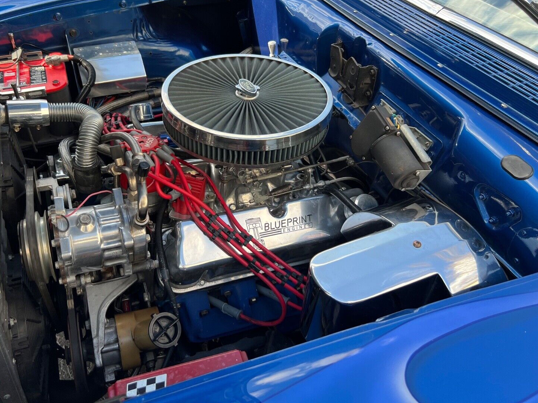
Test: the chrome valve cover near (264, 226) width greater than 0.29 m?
no
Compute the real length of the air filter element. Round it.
0.3 m
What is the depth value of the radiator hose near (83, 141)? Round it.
1.5 m
